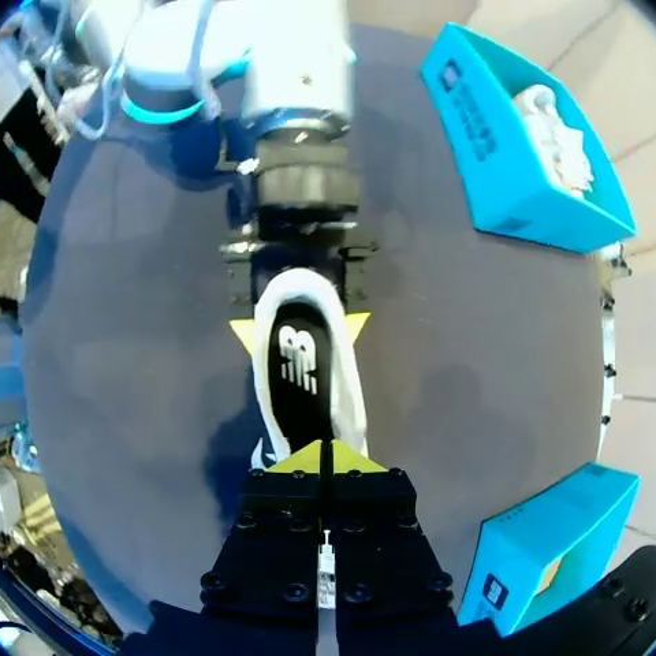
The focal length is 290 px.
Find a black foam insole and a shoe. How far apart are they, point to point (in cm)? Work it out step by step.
Black foam insole: pixel (301, 347), depth ≈ 24.7 cm
Shoe: pixel (306, 379), depth ≈ 24.5 cm
Difference in the image plane ≈ 2.7 cm
Depth difference = 24.7 - 24.5 = 0.2 cm
Total distance = √(difference in the image plane² + depth difference²) = √(2.7² + 0.2²) = 2.7 cm
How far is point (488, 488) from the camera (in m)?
0.311
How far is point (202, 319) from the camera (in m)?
0.276
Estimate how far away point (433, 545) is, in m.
0.296
